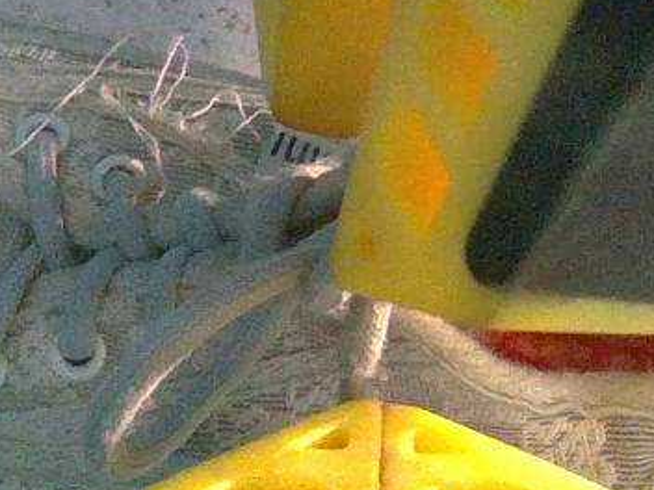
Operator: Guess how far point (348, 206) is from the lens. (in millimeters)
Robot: 72
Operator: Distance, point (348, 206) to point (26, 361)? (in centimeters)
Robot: 7.2
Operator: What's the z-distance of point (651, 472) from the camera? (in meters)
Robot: 0.116
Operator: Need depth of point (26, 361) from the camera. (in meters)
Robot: 0.119
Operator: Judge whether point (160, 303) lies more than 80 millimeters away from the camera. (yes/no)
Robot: Yes
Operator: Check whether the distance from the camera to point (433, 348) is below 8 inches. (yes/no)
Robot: Yes
